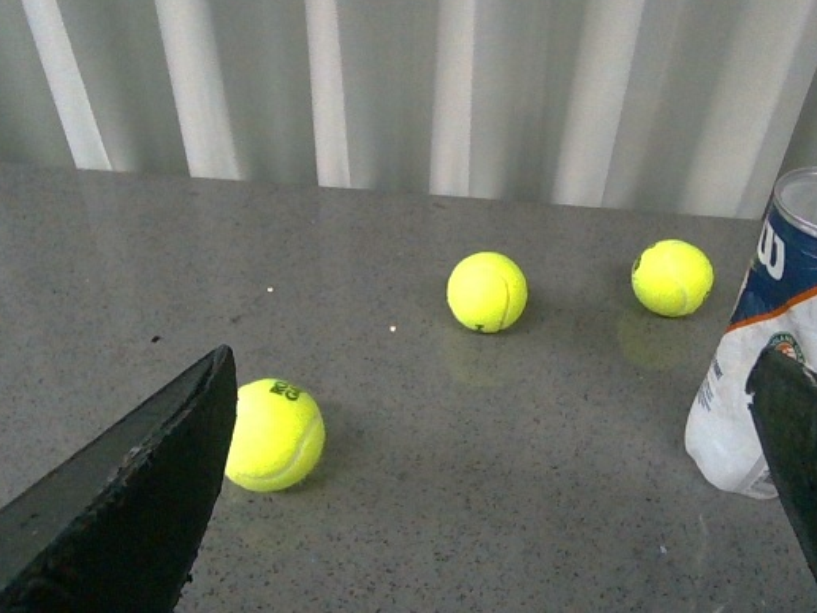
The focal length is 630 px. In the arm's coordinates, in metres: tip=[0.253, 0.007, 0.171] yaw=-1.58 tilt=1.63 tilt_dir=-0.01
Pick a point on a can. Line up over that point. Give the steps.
Can: at (813, 330)
Where the gripper would land: below the image
Gap right in the image ≈ 0.189 m
Gap up in the image ≈ 0.185 m
Image right, in the arm's axes = (cos(yaw), sin(yaw)) = (cos(-1.58), sin(-1.58)) = (-0.009, -1.000)
Image up, in the arm's axes = (-sin(yaw), cos(yaw)) = (1.000, -0.009)
Move = gap right * image right + gap up * image up = 0.189 * (-0.009, -1.000) + 0.185 * (1.000, -0.009) = (0.183, -0.191) m
Goal = tip + move = (0.253, 0.007) + (0.183, -0.191) = (0.436, -0.184) m
Distance to move = sqrt(0.183^2 + (-0.191)^2) = 0.265 m
Lined up before moving (within 0.02 m)? 0.265 >= 0.02, so no
